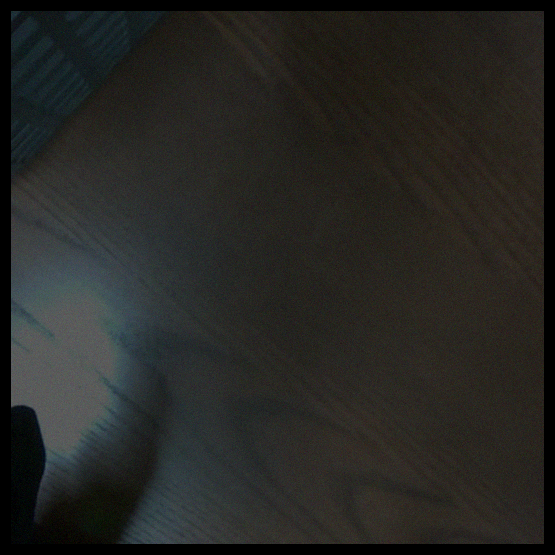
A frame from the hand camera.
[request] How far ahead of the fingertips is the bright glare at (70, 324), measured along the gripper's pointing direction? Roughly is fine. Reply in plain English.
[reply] Still 254 mm.
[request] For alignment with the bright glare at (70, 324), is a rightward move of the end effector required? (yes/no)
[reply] No.
